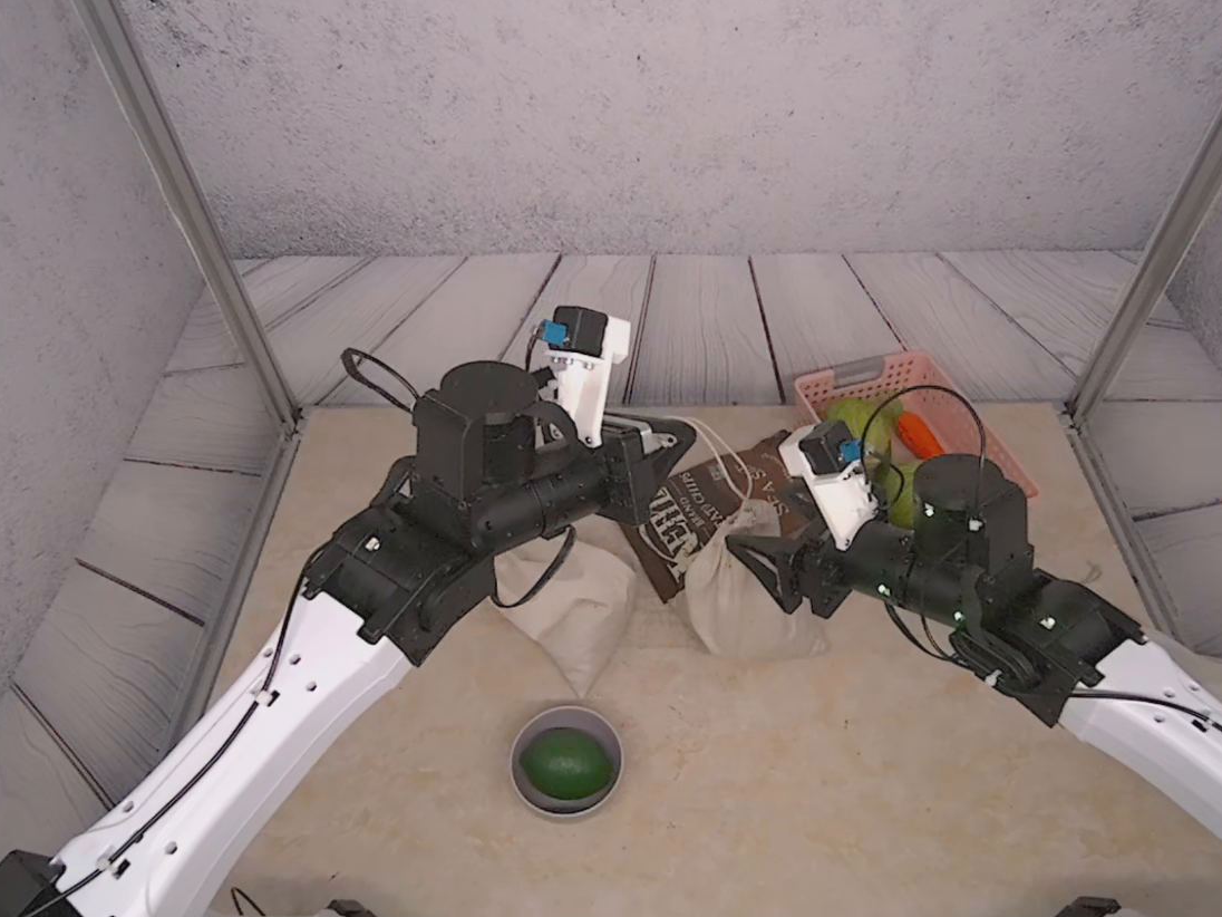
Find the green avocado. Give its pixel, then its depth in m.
(571, 763), 0.827 m
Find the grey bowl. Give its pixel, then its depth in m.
(571, 761), 0.827 m
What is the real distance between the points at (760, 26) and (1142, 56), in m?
0.411
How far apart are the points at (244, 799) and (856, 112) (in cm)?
88.7
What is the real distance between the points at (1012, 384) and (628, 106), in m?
0.703
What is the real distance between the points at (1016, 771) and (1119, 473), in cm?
53.6
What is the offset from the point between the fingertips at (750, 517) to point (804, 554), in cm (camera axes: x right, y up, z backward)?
2.7, -2.3, 9.6
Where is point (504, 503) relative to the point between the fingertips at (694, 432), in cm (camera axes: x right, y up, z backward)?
-12.6, -5.0, 11.8
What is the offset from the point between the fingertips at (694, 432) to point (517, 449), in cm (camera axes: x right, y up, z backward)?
-11.3, -1.6, 15.3
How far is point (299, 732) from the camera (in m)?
0.430
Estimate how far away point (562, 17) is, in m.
0.868
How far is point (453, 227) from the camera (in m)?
1.055
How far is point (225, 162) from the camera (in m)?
0.982
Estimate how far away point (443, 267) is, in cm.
109.7
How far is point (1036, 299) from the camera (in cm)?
113.7
